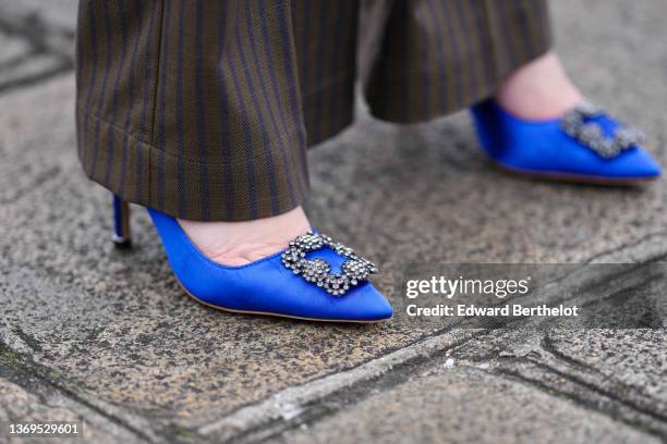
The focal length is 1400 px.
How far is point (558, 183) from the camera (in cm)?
121.5
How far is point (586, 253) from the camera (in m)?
1.093
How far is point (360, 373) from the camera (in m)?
0.936
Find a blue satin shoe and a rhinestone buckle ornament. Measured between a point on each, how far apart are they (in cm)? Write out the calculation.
Blue satin shoe: at (273, 278), depth ≈ 98.4 cm
Rhinestone buckle ornament: at (323, 267), depth ≈ 98.3 cm
Offset across the image ≈ 3.6 cm
Depth offset = 98.4 - 98.3 = 0.1 cm
Distance = sqrt(offset across the image^2 + depth offset^2) = sqrt(3.6^2 + 0.1^2) = 3.6 cm
